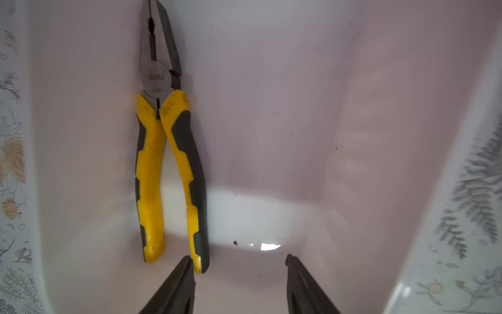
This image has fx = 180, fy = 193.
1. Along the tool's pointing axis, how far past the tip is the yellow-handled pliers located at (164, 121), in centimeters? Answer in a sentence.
Looking down the gripper's axis, the fingertips are behind the yellow-handled pliers located at (164, 121) by 4.8 cm.
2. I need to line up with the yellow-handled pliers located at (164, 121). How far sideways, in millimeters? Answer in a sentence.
In the left-right direction, the yellow-handled pliers located at (164, 121) is displaced from the claw by 51 mm left.
